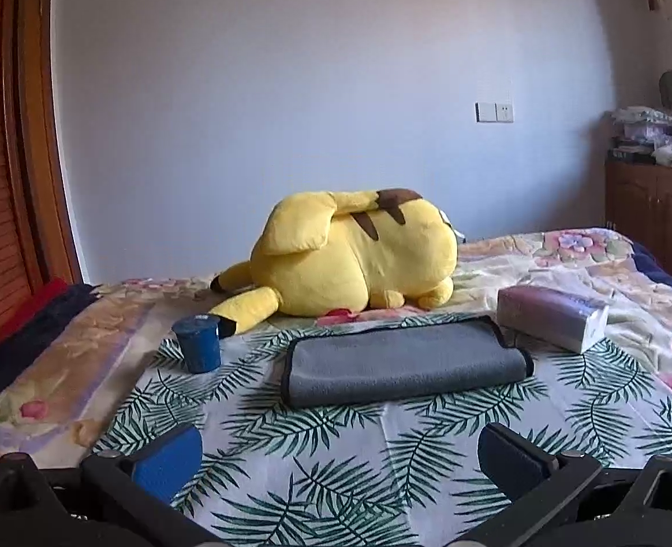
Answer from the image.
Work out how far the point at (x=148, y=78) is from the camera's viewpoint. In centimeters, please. 163.7 centimeters
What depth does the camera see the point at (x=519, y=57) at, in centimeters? 164.6 centimeters
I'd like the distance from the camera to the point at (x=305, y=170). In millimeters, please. 1786 millimeters
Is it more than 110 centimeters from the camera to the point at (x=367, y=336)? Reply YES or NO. NO
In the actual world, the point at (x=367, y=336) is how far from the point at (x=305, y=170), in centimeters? 128.4 centimeters
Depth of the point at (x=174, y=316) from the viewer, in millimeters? 831 millimeters
